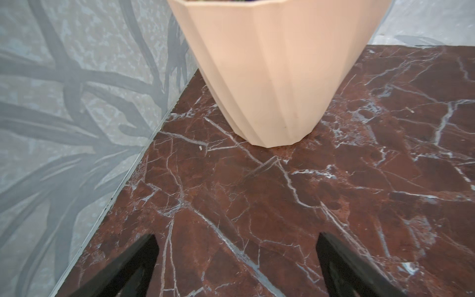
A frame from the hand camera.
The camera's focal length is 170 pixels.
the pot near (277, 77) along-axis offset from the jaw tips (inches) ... 3.0
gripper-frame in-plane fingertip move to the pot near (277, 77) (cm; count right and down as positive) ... [3.2, -7.5]
